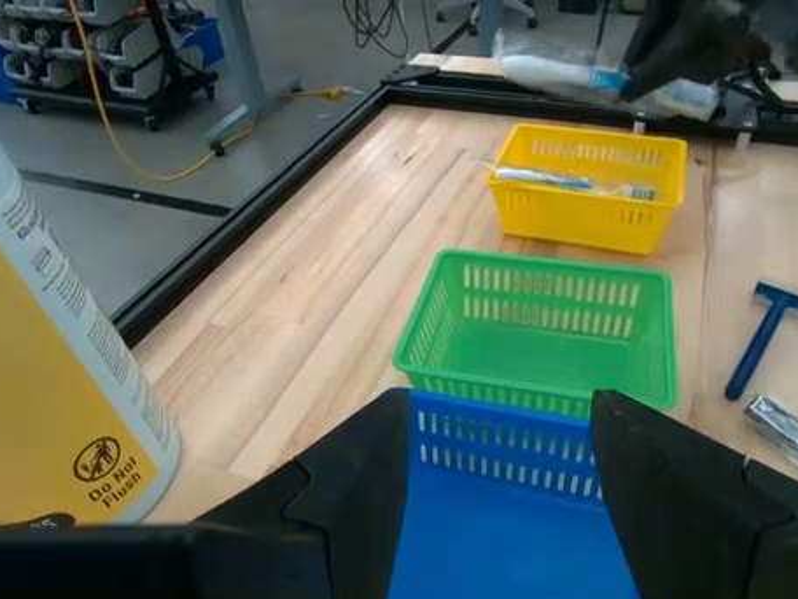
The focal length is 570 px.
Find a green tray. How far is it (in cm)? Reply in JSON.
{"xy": [536, 331], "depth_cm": 40.3}
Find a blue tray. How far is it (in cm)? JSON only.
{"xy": [508, 563], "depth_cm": 28.4}
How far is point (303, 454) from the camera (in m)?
0.078
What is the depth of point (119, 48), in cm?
245.5
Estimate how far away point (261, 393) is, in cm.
37.9
